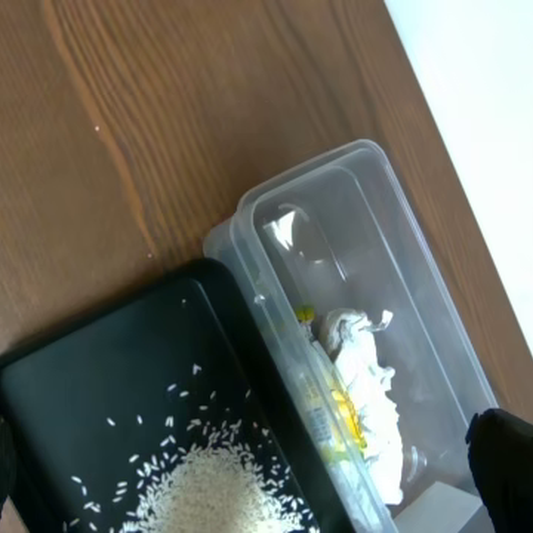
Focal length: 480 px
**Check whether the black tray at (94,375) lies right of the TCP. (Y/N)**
N

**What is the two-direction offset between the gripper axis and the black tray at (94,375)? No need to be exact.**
left: 10 cm, down: 14 cm

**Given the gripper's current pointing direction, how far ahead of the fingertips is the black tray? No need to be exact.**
20 cm

